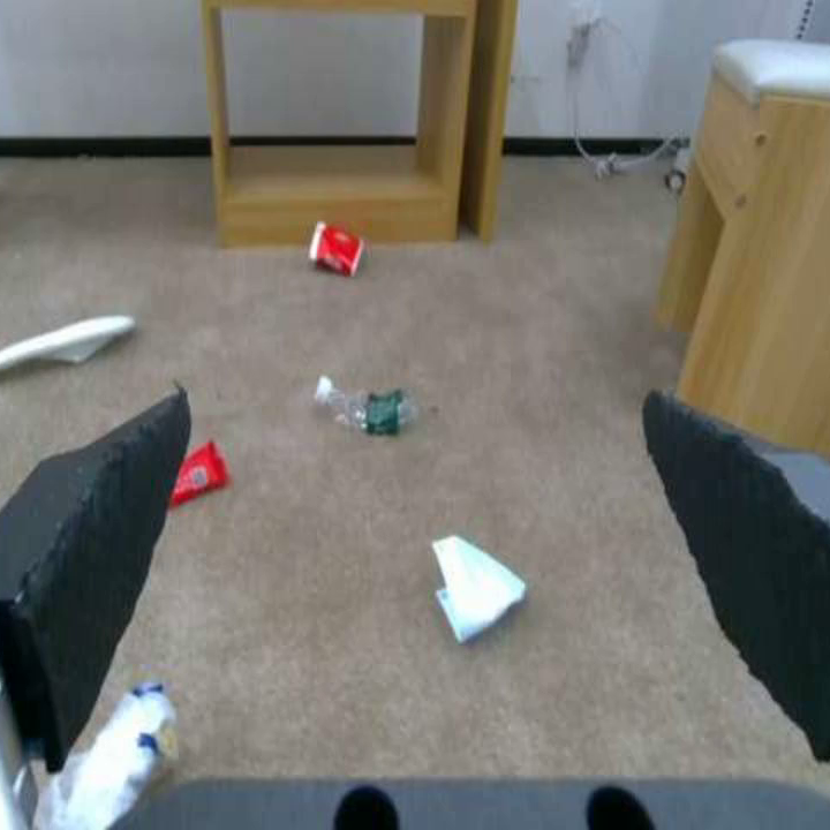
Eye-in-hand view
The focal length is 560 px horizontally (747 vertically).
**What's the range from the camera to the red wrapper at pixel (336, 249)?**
1.244 metres

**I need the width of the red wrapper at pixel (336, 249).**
0.109 metres

